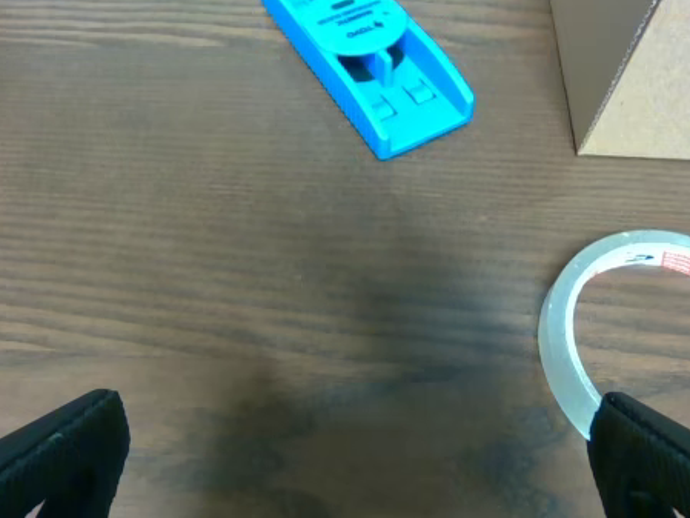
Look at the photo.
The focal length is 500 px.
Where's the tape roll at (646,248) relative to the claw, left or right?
right

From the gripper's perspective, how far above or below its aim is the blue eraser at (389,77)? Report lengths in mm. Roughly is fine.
up by 37

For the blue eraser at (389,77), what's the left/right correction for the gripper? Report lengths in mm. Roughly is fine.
right by 18

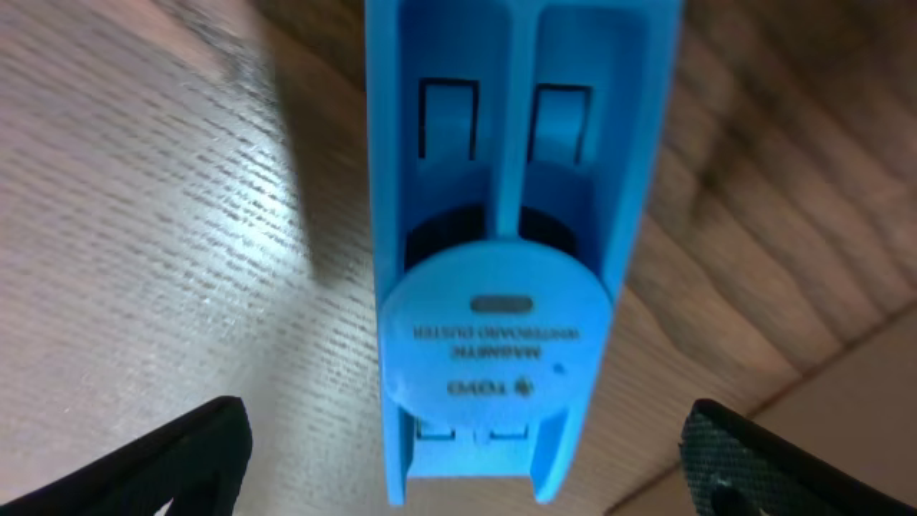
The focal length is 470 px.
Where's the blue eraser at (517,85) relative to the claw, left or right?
right

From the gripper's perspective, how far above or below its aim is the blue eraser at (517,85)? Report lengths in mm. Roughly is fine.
up by 64

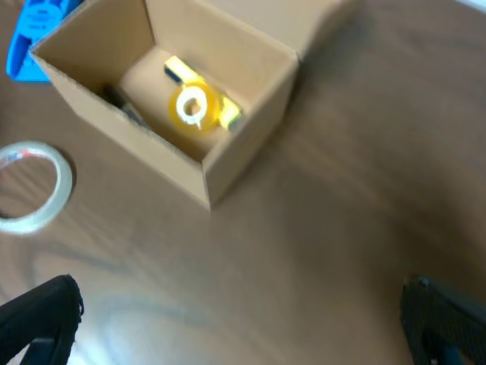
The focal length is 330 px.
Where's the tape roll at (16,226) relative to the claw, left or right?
left

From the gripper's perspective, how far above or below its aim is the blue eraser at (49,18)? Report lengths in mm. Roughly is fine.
up by 86

